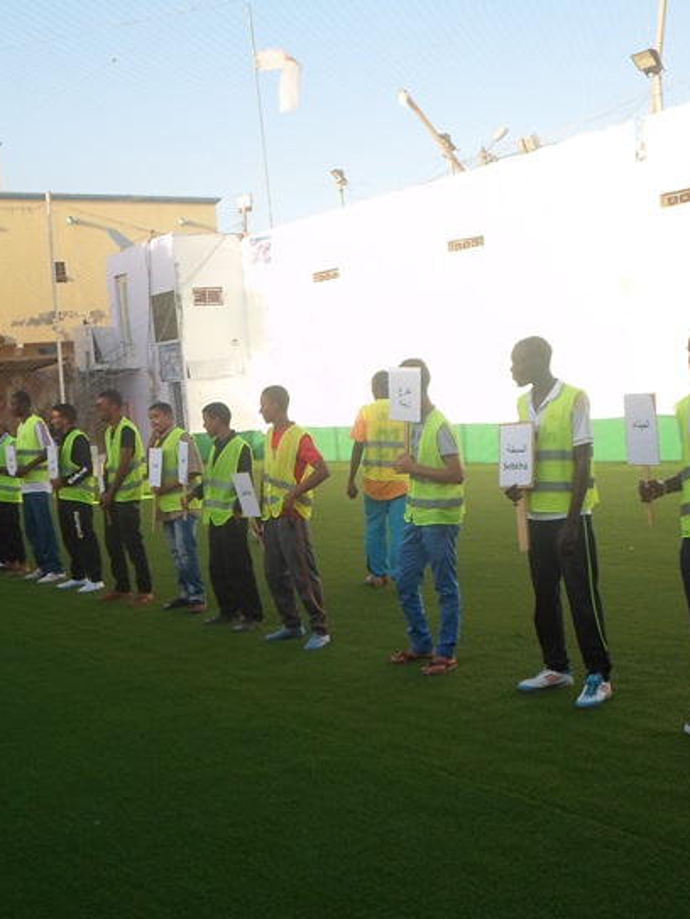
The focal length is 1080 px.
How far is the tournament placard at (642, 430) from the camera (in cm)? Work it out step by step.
Opposite edges: (639, 393), (643, 467)
Real span ≈ 30.8 cm
Span in the image = √((643 − 639)² + (467 − 393)²) = 74 px
Depth = focal length × real span ÷ span in the image = 1080 × 30.8 ÷ 74 = 449.5 cm
